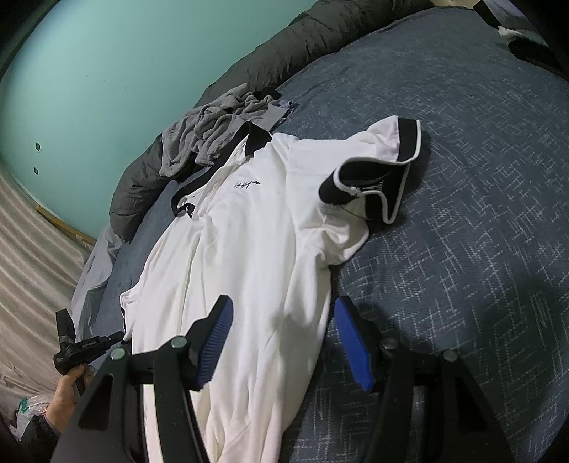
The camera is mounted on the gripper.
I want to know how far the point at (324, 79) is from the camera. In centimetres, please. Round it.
39 centimetres
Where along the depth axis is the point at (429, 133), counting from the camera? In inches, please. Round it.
6 inches
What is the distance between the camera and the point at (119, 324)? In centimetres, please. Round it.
44 centimetres
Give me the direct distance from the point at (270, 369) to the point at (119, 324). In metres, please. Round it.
0.55 metres
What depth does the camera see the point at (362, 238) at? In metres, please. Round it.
0.15 metres
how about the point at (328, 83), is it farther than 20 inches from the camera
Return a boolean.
false
